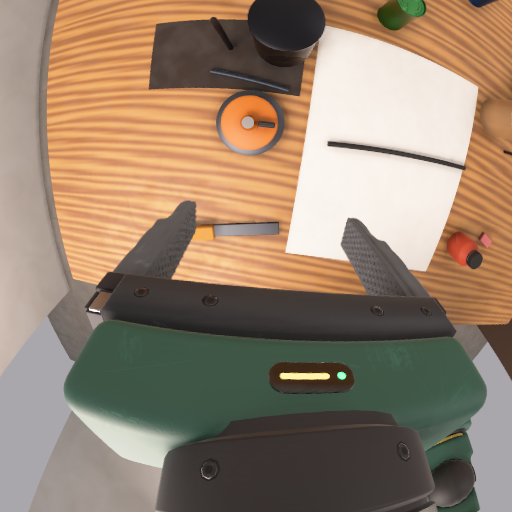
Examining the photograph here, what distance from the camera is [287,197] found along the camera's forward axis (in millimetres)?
476

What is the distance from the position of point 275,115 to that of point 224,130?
0.293 ft

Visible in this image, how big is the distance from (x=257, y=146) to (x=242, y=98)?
0.287 ft

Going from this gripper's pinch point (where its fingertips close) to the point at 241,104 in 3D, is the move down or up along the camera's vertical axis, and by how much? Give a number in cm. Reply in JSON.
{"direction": "up", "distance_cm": 22.6}

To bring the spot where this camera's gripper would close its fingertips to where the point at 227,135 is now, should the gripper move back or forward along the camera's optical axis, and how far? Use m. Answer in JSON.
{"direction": "forward", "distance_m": 0.213}

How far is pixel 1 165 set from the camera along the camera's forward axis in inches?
34.17

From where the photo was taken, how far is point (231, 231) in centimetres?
51.1

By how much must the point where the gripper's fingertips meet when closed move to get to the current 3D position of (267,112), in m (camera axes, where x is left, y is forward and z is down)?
(-0.007, 0.190, -0.212)

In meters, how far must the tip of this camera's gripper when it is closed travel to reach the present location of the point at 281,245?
0.35

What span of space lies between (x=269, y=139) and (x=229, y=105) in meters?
0.09

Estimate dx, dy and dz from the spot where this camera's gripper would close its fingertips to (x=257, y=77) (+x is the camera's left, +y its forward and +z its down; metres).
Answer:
(0.009, 0.182, -0.285)

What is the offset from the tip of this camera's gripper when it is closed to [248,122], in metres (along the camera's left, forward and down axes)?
(0.023, 0.183, -0.188)

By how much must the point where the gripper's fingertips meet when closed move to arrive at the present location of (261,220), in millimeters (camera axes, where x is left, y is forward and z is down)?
(1, 319, -47)

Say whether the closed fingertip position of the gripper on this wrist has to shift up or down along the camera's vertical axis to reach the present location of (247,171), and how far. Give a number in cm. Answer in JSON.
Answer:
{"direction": "up", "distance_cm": 13.3}

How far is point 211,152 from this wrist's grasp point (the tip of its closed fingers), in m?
0.32

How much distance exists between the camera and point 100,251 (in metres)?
0.57

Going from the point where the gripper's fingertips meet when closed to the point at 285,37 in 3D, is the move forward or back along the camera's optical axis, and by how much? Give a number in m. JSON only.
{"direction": "forward", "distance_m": 0.060}

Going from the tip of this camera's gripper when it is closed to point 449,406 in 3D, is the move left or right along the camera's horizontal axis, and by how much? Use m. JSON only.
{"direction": "right", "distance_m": 0.035}

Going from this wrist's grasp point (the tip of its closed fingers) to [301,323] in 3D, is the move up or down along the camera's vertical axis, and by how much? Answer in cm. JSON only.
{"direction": "down", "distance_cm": 4.2}

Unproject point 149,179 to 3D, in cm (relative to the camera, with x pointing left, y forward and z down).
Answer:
(21.6, 47.1, -15.5)
